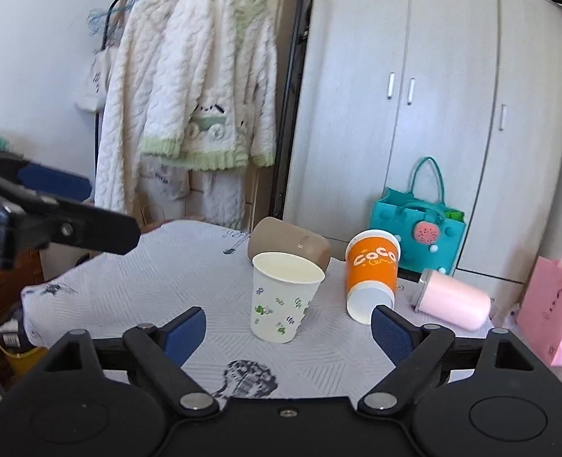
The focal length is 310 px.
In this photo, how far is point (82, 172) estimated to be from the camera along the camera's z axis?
1323 mm

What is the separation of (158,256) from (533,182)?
125.7 centimetres

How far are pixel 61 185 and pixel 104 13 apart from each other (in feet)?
4.57

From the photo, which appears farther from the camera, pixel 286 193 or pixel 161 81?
pixel 286 193

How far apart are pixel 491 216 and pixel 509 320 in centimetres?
42.1

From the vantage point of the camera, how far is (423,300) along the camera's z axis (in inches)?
15.53

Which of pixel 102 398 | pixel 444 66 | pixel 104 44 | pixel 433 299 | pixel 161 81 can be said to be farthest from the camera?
pixel 104 44

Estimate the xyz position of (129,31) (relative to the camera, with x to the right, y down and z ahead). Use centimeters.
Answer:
(-50.9, -66.6, 79.8)

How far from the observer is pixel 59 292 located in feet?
1.05

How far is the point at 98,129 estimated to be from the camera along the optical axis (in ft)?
4.32

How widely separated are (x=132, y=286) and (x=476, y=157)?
1.12 meters

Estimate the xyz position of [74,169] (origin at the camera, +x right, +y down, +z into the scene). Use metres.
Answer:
(-1.024, -0.301, 1.273)

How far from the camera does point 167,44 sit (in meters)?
0.71

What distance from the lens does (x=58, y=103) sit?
42.53 inches

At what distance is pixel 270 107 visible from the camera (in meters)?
1.06

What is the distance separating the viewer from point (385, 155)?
1.05 m

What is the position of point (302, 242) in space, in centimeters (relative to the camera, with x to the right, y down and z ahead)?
(3.0, 1.9, 42.3)

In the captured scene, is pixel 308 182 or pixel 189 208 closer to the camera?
pixel 308 182

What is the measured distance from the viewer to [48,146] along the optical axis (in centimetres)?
110.5

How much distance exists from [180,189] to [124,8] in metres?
0.95

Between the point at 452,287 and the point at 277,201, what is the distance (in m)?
1.04

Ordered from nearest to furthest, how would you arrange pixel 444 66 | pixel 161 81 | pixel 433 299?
1. pixel 433 299
2. pixel 161 81
3. pixel 444 66
